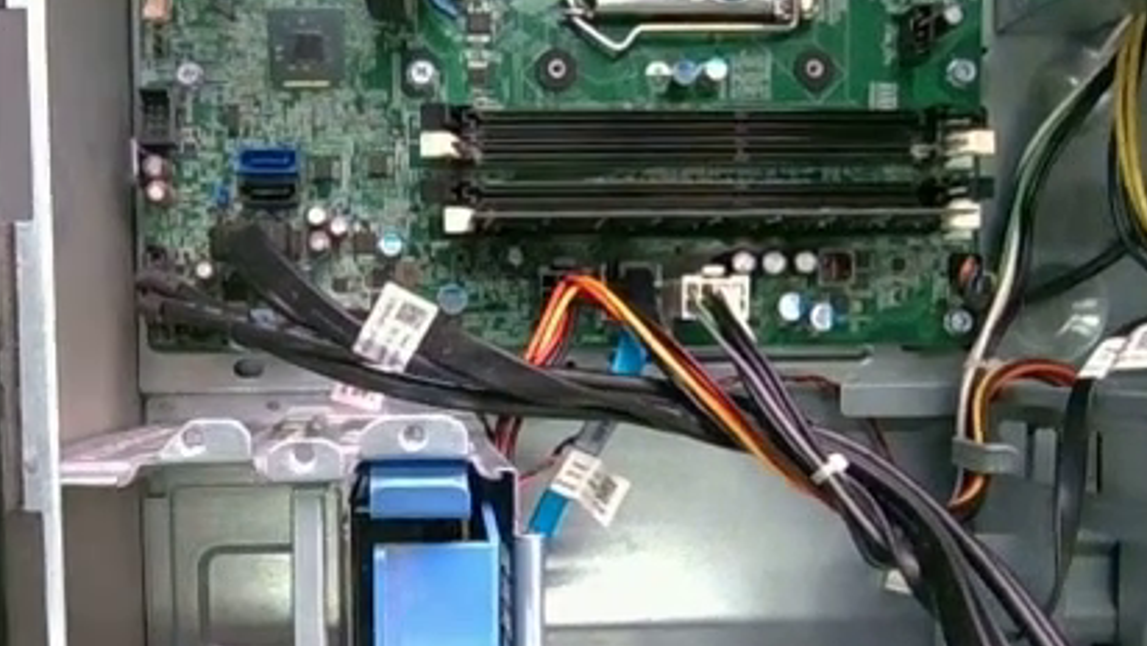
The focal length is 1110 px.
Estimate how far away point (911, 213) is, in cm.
30.9
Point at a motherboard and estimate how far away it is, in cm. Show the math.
Pixel: (505, 18)
Edge pixels: (135, 45), (981, 45)
Apparent span = 981 - 135 = 846 px
True span: about 24.6 cm
Distance = focal length * true span / apparent span = 1110 * 24.6 / 846 = 32.3 cm
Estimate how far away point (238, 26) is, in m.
0.314
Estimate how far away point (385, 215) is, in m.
0.318
